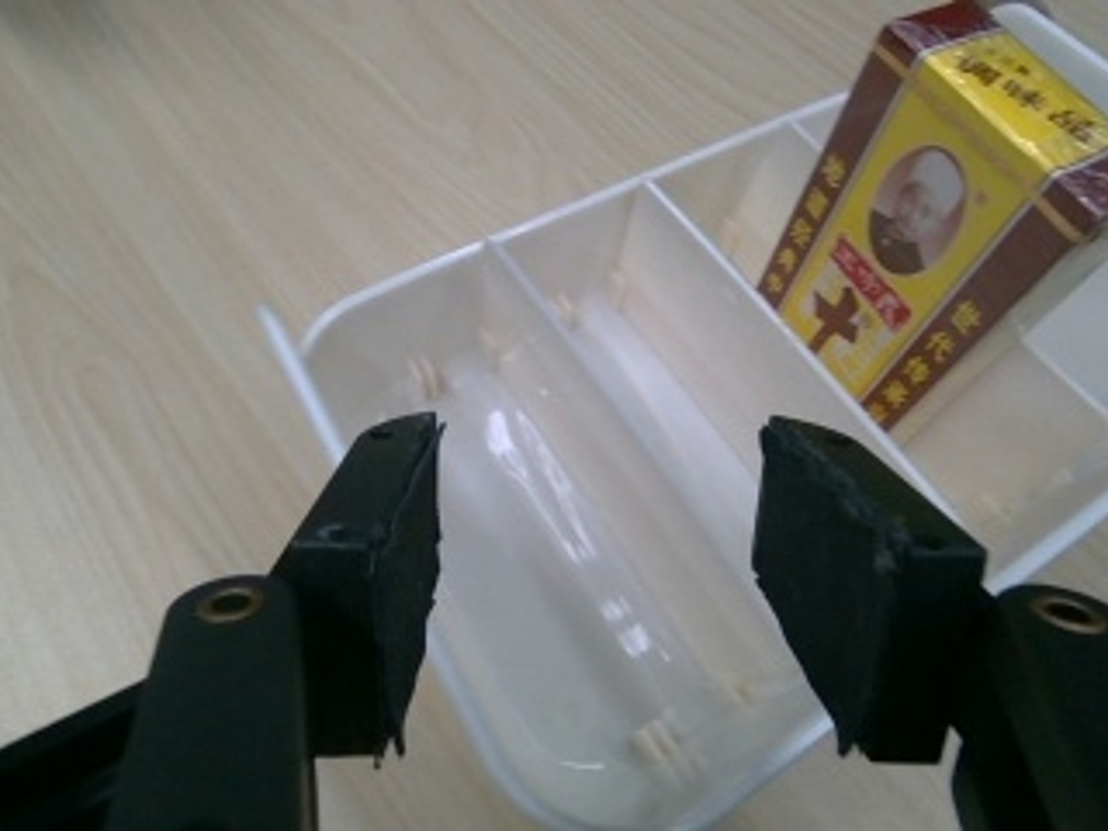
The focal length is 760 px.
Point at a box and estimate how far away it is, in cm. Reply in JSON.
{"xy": [981, 185], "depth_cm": 14.5}
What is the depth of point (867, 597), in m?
0.073
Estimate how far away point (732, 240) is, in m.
0.271
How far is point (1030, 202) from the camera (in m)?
0.137
